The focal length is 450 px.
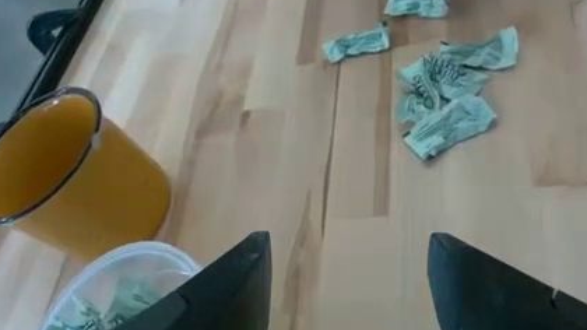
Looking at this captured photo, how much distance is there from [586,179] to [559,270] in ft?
0.193

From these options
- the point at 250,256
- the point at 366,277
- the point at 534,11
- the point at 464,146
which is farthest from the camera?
the point at 534,11

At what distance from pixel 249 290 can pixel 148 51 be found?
1.577 feet

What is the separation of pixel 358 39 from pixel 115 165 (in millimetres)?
216

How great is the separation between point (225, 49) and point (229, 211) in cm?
19.2

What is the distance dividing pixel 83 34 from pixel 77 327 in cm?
48.0

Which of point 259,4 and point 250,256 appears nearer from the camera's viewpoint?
point 250,256

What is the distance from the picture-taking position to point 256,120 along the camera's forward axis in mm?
386

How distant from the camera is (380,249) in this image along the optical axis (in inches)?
11.00

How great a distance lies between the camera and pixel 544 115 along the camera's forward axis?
0.937ft

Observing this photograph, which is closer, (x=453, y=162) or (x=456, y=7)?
(x=453, y=162)

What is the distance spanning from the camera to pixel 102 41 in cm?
56.3

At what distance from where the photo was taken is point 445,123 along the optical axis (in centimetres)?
30.5

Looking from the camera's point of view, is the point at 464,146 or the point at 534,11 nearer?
the point at 464,146

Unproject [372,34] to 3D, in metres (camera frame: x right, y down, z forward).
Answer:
(0.066, -0.109, 0.376)

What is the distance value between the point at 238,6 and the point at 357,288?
34.3 cm

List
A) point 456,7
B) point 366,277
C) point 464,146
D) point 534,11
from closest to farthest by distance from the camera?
1. point 366,277
2. point 464,146
3. point 534,11
4. point 456,7

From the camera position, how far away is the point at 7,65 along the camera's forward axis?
267.1cm

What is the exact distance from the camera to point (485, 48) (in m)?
0.326

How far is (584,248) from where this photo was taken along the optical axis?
23.4 centimetres

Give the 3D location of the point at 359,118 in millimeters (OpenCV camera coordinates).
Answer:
(51, -35, 343)

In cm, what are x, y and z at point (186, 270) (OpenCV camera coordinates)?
(-5.2, 5.2, 22.4)

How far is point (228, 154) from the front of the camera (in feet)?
1.234
